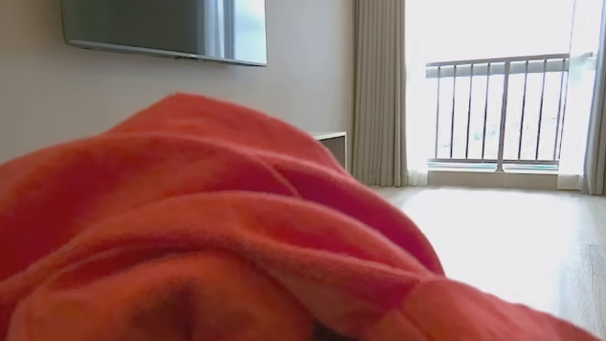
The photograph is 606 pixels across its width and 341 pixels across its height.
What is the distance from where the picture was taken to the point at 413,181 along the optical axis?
368.1 centimetres

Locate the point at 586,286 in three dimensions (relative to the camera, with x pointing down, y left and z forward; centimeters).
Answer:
(40.2, -97.7, 162.7)

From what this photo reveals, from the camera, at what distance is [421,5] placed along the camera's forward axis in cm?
364.2

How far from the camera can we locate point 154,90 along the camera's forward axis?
1.980m

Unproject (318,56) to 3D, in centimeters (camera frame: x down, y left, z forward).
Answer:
(-75.7, -10.2, 324.6)

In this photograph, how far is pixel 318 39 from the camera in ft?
10.616

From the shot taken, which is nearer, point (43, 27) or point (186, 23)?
point (43, 27)

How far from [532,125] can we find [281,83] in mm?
1876

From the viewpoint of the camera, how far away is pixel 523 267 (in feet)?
6.069

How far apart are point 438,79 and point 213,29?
2.065 m

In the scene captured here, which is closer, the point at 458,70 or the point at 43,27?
the point at 43,27

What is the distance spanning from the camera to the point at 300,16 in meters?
3.008

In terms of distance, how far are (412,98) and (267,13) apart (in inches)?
55.78

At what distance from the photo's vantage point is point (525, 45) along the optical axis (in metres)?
3.416

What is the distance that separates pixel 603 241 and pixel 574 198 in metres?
0.957

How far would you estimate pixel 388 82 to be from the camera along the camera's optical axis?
365.4 cm

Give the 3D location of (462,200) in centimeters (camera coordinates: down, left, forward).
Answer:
(20.1, -103.3, 309.8)

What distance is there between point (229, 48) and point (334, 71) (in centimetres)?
135.6

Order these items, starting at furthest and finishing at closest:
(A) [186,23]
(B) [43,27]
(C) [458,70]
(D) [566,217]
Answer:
(C) [458,70], (D) [566,217], (A) [186,23], (B) [43,27]

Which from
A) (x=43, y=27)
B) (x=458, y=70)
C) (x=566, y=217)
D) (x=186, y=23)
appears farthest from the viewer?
(x=458, y=70)

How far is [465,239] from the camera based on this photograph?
2258mm

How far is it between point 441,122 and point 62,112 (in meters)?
2.811

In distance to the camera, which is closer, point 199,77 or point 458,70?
point 199,77
